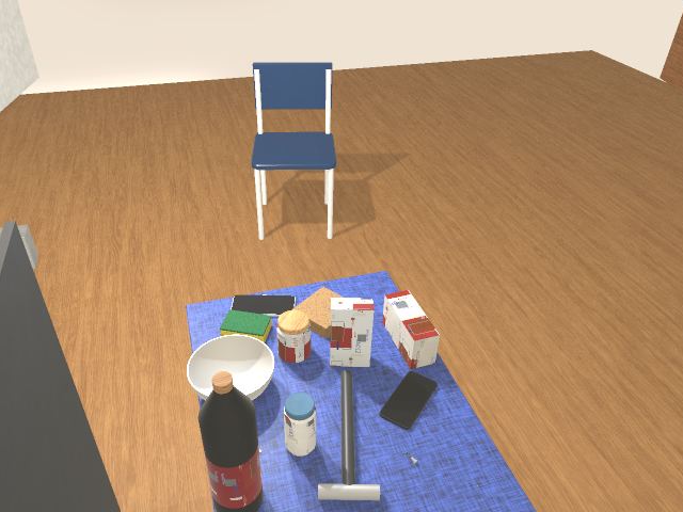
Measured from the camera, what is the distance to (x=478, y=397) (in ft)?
7.443

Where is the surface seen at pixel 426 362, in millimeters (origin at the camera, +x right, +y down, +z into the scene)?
(191, 241, 1282)

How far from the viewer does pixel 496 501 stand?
1.024 m

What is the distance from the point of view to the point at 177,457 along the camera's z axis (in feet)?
6.575

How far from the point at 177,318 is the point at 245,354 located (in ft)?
4.726

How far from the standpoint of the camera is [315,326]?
1355 mm

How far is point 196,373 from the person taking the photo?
1.203 meters

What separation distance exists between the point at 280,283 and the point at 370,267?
48.4 centimetres

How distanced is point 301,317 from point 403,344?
241mm

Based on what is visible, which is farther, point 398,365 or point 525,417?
point 525,417

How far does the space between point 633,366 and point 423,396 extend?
64.36 inches

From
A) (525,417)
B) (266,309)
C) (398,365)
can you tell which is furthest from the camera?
(525,417)

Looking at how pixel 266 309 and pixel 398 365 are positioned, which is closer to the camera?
pixel 398 365

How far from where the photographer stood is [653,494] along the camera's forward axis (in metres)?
1.946

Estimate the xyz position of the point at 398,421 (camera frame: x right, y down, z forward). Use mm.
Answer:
(115, 338, 1151)

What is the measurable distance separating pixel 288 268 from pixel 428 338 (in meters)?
1.758

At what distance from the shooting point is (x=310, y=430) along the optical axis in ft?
3.436

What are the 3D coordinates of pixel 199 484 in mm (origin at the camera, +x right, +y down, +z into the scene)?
(-486, 781, 1919)

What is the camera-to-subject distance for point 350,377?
1.225 metres

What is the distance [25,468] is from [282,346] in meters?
0.535

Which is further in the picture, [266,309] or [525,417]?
[525,417]

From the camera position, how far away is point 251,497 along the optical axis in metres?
0.957

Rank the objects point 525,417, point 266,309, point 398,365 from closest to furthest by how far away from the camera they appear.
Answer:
point 398,365 → point 266,309 → point 525,417
